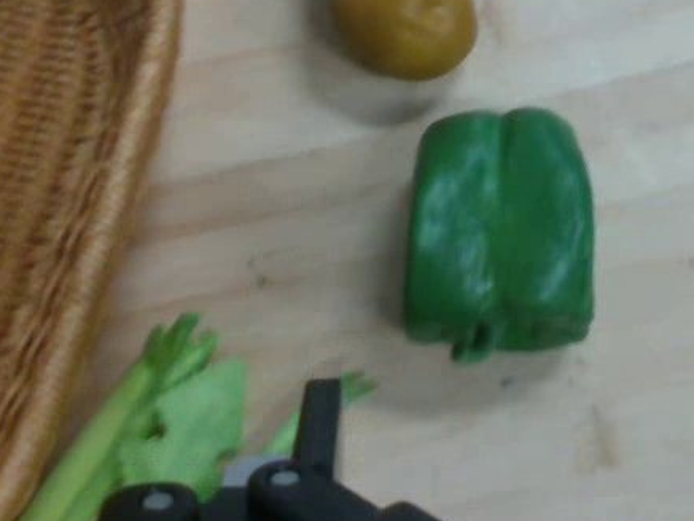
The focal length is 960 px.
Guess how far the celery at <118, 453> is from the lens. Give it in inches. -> The camera is 13.3 in from the celery at <118, 453>.
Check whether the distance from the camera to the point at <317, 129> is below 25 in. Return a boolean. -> True
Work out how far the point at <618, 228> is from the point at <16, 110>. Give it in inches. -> I'd say 9.3 in.
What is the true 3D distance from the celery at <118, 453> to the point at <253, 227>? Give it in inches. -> My estimate is 3.7 in.
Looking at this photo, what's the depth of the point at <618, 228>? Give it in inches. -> Maybe 14.0 in.
